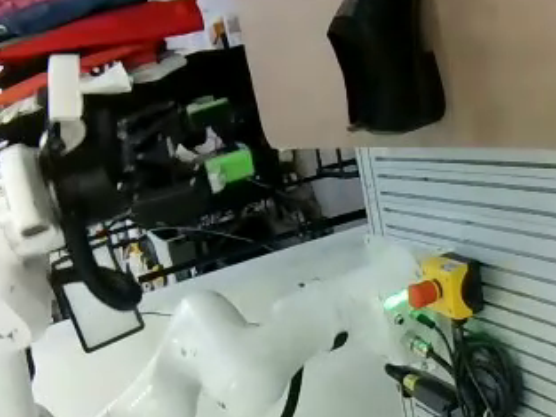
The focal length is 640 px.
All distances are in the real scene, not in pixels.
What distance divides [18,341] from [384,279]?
24.05 inches

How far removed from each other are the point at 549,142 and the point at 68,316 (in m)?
0.973

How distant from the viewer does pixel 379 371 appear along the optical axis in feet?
4.214

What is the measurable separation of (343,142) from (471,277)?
0.268 metres

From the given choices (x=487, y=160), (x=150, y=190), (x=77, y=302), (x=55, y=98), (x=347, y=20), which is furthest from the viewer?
(x=77, y=302)

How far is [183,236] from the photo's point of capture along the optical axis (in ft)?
11.182

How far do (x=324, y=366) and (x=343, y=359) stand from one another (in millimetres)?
43

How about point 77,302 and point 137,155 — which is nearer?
point 137,155

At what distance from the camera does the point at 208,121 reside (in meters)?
2.183

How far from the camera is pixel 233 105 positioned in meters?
2.229

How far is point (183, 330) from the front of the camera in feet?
3.023

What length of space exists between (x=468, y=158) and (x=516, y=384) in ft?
1.113

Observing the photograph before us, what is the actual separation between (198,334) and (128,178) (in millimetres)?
424

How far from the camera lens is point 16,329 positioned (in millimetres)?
559

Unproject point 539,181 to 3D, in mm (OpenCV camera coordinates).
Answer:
(317, -38, 746)

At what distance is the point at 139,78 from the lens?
2075 millimetres

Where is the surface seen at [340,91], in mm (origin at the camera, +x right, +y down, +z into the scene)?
(81, -159, 863)

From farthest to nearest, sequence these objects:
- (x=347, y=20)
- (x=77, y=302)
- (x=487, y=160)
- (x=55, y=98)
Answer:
(x=77, y=302) → (x=487, y=160) → (x=347, y=20) → (x=55, y=98)

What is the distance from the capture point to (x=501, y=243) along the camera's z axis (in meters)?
0.844

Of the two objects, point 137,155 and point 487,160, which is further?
point 487,160

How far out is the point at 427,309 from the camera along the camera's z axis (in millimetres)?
975

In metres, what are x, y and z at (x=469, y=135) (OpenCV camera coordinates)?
(0.193, -0.077, 0.636)
